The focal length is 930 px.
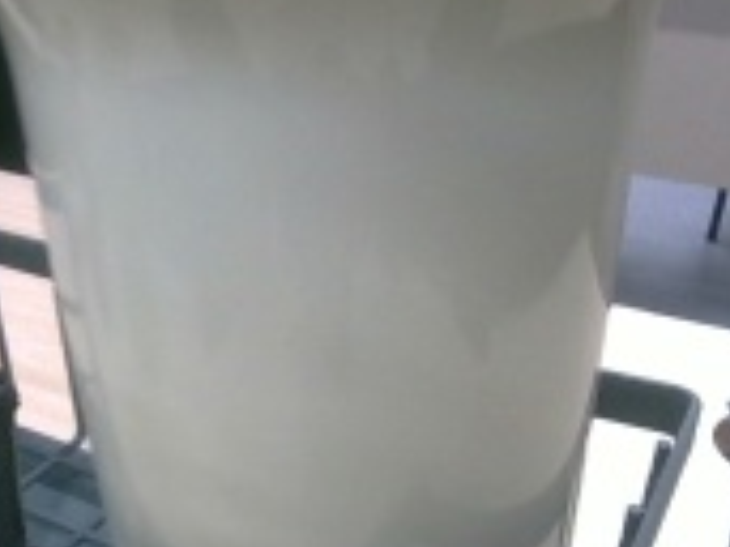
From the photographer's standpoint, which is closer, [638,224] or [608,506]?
[608,506]

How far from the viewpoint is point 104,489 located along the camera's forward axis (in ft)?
0.445

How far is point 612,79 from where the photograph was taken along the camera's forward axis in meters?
0.105

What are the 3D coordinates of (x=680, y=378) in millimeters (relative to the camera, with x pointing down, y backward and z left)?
(43, -384, -127)

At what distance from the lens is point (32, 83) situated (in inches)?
4.14

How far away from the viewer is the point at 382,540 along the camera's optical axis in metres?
0.116

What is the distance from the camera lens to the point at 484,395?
111mm

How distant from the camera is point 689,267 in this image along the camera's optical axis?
2122mm

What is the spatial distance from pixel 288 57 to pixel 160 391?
4.5cm

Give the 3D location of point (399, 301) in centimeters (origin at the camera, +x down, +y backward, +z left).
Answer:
(0.3, -10.2, -0.4)

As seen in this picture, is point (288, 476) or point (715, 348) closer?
point (288, 476)

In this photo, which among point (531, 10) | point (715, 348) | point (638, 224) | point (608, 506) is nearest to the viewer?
point (531, 10)

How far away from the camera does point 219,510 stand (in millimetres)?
117

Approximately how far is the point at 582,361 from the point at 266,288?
0.046m

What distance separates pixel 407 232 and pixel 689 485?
0.837ft

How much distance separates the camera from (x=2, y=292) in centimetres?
43.7

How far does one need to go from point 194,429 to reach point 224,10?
0.051m

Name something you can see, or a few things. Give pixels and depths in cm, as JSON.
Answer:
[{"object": "white tumbler", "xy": [326, 271], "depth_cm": 10.0}]
